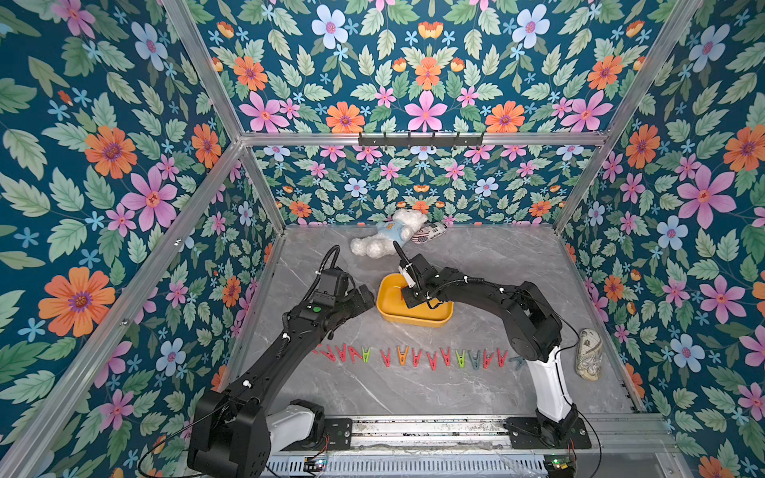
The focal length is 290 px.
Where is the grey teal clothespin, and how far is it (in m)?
(475, 361), 0.861 m
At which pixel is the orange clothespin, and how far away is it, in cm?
(402, 355), 87.4 cm
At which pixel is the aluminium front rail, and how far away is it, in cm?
(632, 433), 76.3 cm
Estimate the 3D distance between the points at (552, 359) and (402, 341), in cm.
45.8
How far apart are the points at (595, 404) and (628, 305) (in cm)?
31.9
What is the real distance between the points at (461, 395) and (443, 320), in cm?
21.1
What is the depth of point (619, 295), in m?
0.939
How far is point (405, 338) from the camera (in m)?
0.922
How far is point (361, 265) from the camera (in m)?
1.100
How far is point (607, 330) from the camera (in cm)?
98.4
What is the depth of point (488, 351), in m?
0.898
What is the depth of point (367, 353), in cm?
88.0
